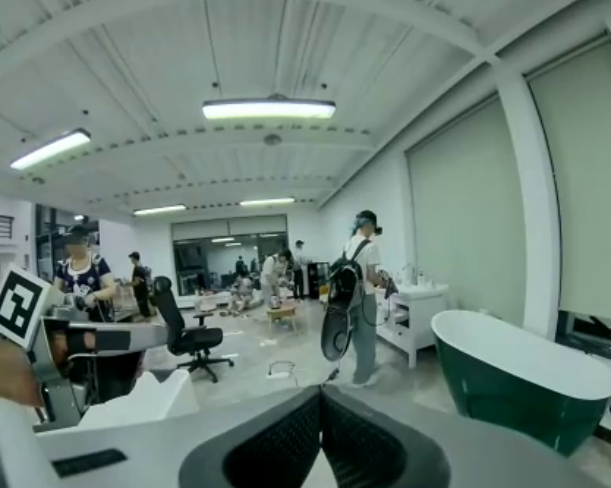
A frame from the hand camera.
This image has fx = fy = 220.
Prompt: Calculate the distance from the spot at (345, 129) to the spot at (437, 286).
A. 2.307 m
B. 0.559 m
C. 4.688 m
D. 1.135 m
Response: A. 2.307 m

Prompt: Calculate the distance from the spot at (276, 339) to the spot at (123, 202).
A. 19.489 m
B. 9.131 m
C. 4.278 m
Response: C. 4.278 m

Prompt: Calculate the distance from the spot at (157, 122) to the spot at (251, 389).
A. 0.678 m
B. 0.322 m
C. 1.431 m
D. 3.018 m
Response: D. 3.018 m

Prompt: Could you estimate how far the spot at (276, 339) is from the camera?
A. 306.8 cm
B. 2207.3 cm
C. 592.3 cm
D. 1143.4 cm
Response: A. 306.8 cm

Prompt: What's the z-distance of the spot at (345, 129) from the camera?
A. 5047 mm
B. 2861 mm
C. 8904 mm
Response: B. 2861 mm

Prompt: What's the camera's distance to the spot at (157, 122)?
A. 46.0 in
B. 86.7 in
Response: B. 86.7 in

